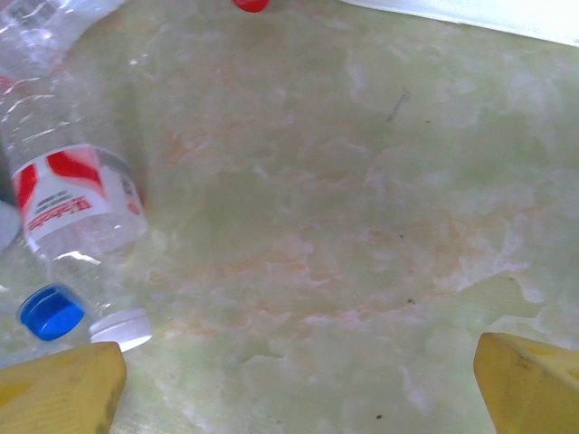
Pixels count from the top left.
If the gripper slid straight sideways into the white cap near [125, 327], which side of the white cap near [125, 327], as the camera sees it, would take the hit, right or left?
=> Right
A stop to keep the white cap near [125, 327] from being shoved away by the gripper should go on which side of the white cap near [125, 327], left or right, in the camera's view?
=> Left
